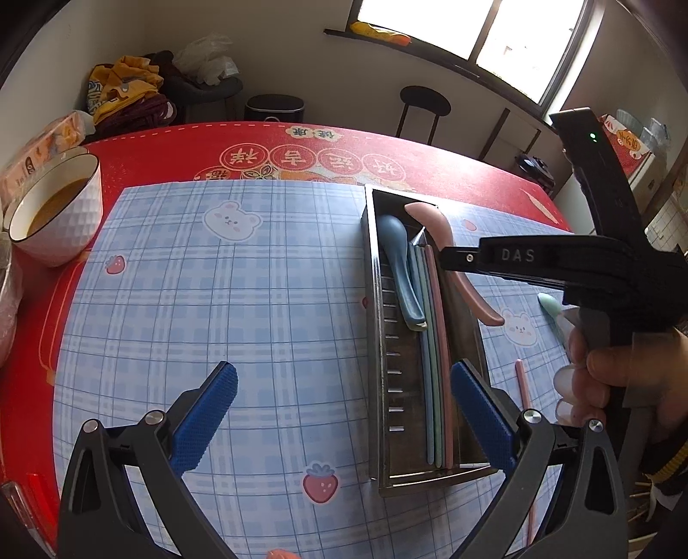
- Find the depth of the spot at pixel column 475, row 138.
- Around 1.198m
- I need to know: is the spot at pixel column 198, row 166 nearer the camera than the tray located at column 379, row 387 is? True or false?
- False
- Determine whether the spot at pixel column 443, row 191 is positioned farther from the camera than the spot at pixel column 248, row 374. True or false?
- True
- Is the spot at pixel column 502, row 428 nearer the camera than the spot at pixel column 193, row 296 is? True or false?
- True
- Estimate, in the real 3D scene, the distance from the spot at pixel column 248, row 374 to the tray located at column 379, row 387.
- Around 0.096m
